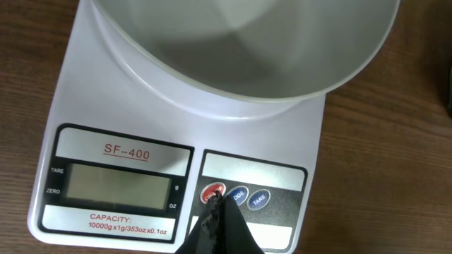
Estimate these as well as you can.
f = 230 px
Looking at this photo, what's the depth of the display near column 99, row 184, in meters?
approx. 0.118 m
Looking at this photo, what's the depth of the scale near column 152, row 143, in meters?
approx. 0.123 m
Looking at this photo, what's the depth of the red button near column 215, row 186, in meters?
approx. 0.133 m
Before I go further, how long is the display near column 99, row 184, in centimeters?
approx. 5.0 cm
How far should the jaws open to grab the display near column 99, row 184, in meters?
approx. 0.018 m
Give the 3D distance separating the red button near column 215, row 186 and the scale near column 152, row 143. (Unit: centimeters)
approx. 4.3 cm
